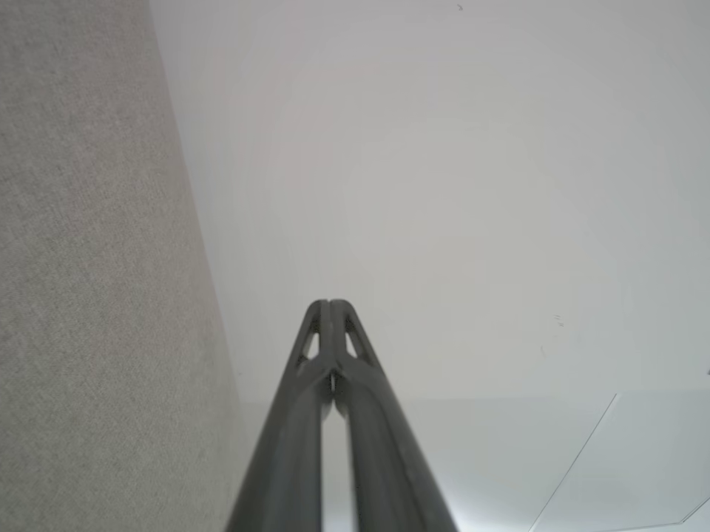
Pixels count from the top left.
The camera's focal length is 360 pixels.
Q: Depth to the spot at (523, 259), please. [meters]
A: 0.592 m.
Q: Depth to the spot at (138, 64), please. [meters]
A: 0.263 m.
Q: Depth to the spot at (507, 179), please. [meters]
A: 0.519 m.
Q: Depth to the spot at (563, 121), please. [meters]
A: 0.468 m.
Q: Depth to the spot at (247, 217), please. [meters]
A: 0.586 m.
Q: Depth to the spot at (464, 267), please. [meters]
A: 0.610 m.
